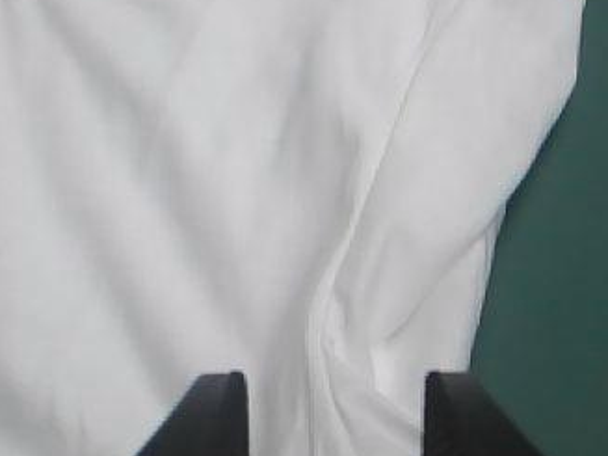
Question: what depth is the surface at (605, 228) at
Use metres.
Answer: About 0.321 metres from the camera.

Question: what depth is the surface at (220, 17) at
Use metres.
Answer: About 0.372 metres from the camera.

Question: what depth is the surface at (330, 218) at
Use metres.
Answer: About 0.326 metres from the camera.

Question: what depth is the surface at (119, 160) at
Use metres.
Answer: About 0.347 metres from the camera.

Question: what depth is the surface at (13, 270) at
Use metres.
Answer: About 0.330 metres from the camera.

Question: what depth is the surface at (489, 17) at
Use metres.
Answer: About 0.362 metres from the camera.

